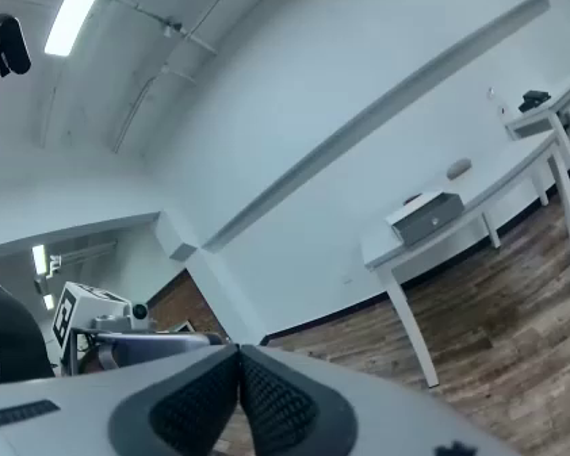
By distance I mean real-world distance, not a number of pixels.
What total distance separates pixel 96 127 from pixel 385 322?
3.380 meters

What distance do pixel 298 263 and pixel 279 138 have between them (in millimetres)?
1101

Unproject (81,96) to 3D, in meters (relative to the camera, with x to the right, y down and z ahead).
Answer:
(-1.814, -1.320, 1.159)

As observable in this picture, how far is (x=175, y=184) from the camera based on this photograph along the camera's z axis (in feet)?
6.769

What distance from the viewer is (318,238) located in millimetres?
1799

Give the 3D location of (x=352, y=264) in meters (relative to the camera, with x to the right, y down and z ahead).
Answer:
(0.585, 0.306, 1.748)

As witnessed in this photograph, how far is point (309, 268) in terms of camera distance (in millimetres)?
1876

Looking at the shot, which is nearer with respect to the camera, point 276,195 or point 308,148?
point 308,148

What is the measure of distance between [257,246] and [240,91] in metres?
1.478

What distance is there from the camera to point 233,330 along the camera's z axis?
6.821 feet

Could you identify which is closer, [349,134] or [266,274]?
[349,134]

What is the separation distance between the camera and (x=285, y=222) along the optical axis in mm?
1868

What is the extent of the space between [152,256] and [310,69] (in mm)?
2900

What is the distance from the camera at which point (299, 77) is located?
1486 millimetres

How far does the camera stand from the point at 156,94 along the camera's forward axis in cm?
165.5

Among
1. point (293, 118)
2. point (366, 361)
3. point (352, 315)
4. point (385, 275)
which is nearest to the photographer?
point (385, 275)

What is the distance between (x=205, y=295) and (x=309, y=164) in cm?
176.6

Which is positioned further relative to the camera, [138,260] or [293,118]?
[138,260]

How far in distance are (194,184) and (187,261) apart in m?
0.888

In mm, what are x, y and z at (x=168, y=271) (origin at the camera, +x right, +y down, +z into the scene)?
(-1571, 589, 2442)

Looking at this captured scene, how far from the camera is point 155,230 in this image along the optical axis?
2.071m

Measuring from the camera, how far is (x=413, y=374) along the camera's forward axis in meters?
0.973

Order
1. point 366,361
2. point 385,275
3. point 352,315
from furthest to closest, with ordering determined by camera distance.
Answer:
point 352,315 > point 366,361 > point 385,275
